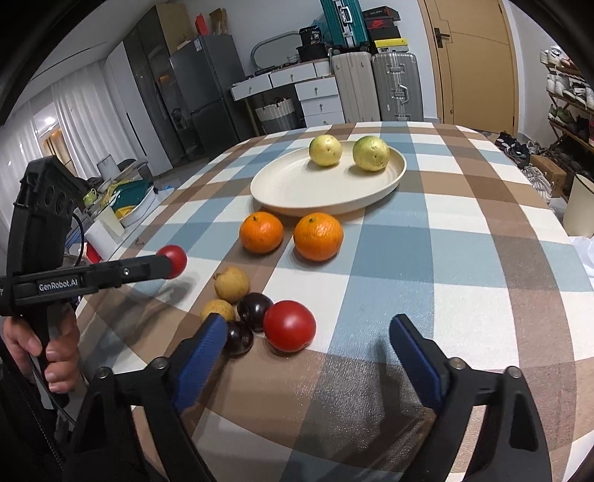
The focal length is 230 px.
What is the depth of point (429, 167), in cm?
26.7
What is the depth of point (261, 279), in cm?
19.1
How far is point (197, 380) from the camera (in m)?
0.07
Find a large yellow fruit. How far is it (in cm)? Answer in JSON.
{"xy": [370, 151], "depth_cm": 24.5}
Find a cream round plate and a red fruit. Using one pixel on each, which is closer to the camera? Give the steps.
Cream round plate: pixel (293, 186), depth ≈ 29.4 cm
Red fruit: pixel (289, 325), depth ≈ 12.4 cm
Comparison: 12.4 < 29.4
Closer: red fruit
